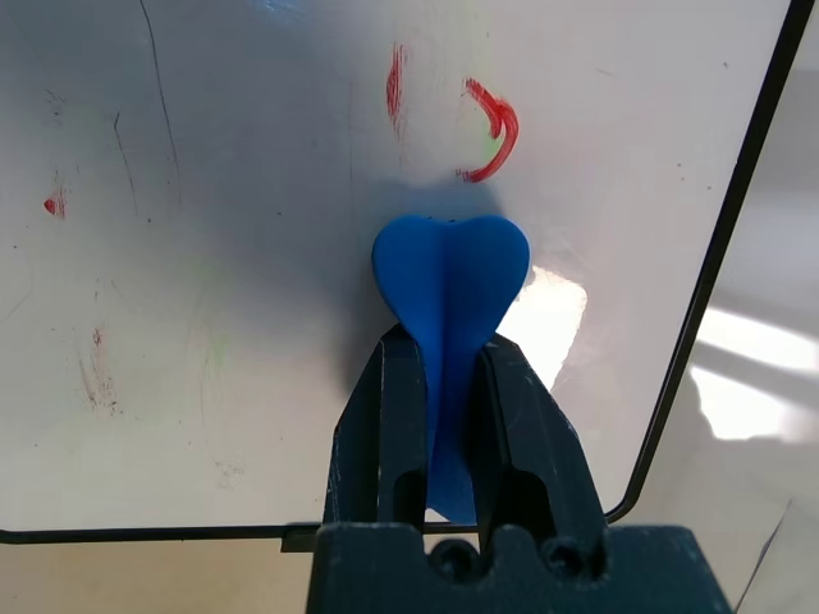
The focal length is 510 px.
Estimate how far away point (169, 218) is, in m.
0.12
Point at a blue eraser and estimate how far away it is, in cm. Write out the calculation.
Location: (451, 278)
Opposite edges: (451, 221), (451, 519)
Size in the image = 519 − 221 = 298 px
Actual size ≈ 6.7 cm
Depth = focal length × actual size ÷ size in the image = 510 × 6.7 ÷ 298 = 11.5 cm
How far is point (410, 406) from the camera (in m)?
0.09
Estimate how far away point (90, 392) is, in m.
0.14
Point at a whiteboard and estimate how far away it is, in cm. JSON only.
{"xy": [209, 156], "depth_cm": 11.6}
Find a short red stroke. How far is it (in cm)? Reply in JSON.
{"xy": [502, 115], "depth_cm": 12.3}
